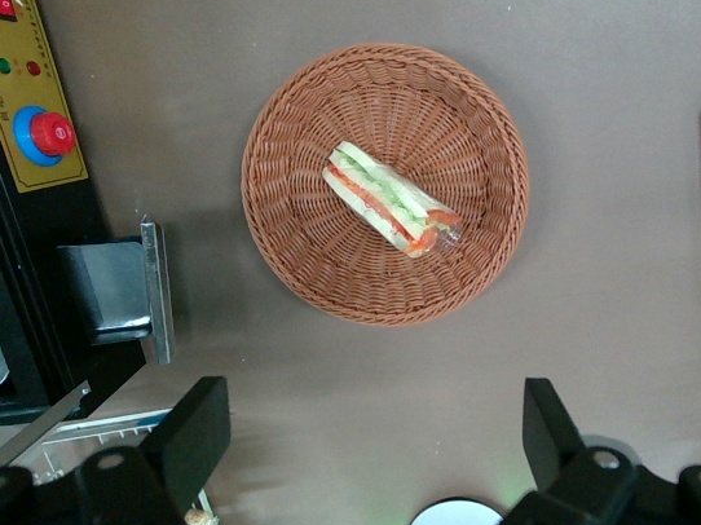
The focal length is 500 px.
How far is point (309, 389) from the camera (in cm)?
63.9
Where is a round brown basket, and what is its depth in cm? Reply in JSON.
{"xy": [299, 166], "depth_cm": 54.5}
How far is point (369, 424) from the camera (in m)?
0.652
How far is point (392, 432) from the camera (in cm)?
65.4
